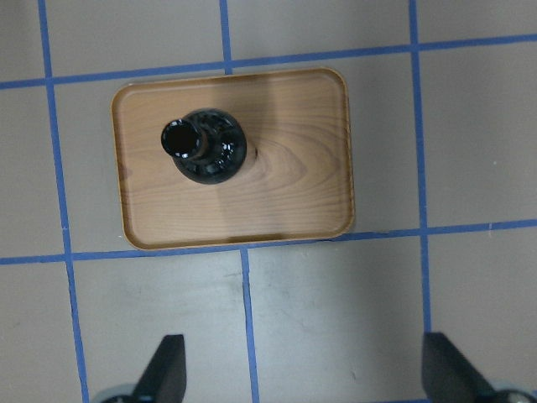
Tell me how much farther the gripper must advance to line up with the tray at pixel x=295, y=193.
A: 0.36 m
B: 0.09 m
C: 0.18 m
A
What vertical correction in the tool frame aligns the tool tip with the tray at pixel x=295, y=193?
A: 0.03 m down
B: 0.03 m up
B
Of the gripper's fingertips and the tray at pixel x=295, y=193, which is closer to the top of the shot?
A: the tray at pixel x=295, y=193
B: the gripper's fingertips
A
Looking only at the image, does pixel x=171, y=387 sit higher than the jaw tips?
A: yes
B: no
B
